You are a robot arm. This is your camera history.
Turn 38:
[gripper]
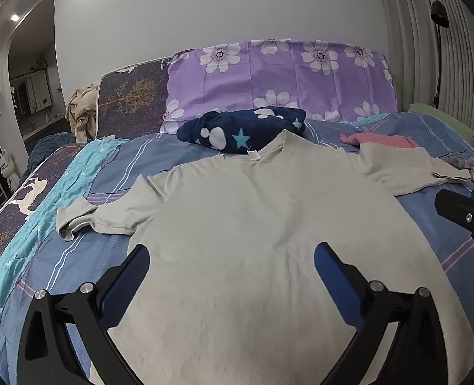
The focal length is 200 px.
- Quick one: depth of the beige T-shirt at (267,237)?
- 258 mm
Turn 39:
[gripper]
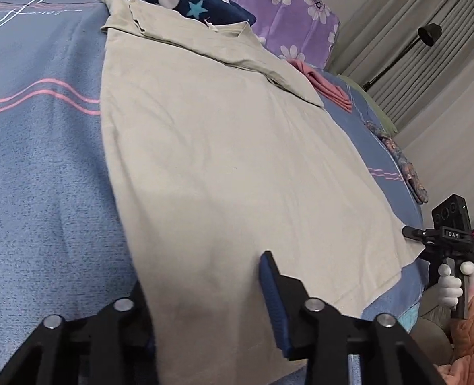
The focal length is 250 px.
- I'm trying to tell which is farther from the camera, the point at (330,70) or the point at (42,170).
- the point at (330,70)
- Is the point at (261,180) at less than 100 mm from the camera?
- no
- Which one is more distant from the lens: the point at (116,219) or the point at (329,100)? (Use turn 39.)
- the point at (329,100)
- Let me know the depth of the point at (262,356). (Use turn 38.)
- 134 mm
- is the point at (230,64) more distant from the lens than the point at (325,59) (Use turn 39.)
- no
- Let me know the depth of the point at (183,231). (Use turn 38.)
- 284 mm
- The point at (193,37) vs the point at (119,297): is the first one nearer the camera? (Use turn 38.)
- no
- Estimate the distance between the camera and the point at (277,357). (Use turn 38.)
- 132 mm
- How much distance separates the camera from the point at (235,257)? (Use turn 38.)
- 235 mm
